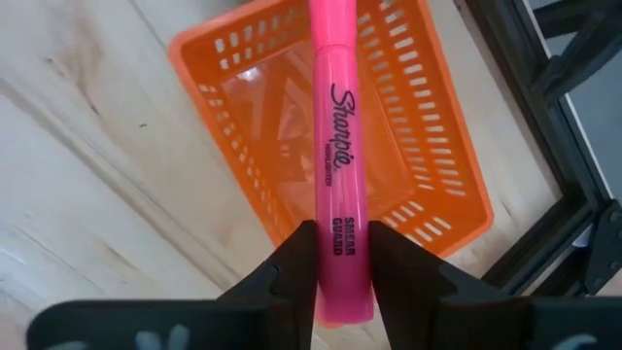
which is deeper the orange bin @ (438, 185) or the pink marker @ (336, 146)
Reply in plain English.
Comparing how far the orange bin @ (438, 185) and the pink marker @ (336, 146) are from the camera, the farther is the orange bin.
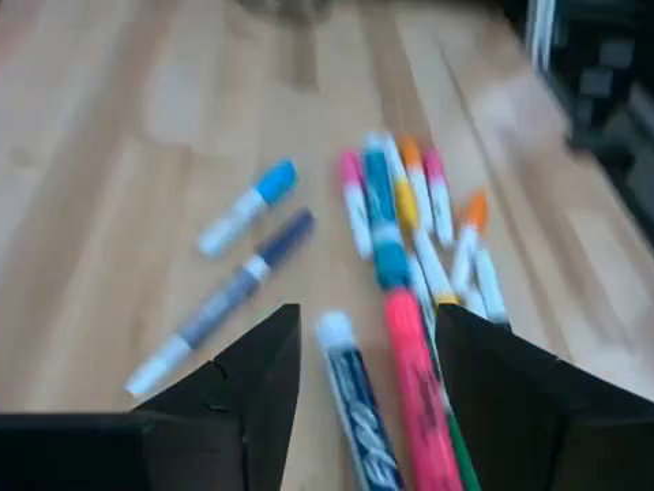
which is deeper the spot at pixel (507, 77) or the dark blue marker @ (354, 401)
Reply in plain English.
Comparing how far the spot at pixel (507, 77) and the dark blue marker @ (354, 401) are from the camera, the farther is the spot at pixel (507, 77).
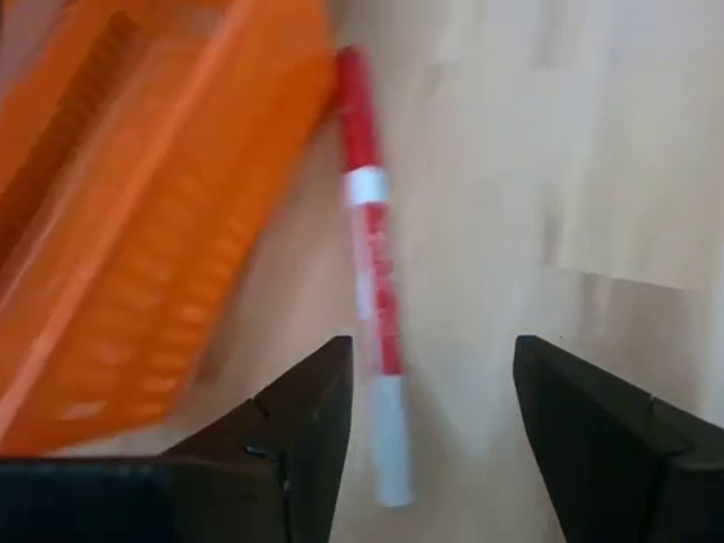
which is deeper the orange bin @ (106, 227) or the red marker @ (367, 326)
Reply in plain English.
Comparing how far the orange bin @ (106, 227) and the red marker @ (367, 326) are from the camera, the farther is the red marker.
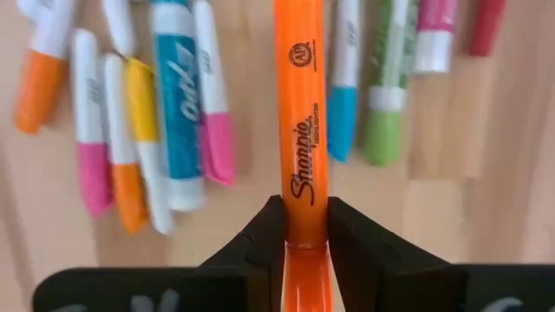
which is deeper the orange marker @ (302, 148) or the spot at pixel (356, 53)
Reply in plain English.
Comparing how far the orange marker @ (302, 148) and the spot at pixel (356, 53) are from the camera, the farther is the spot at pixel (356, 53).
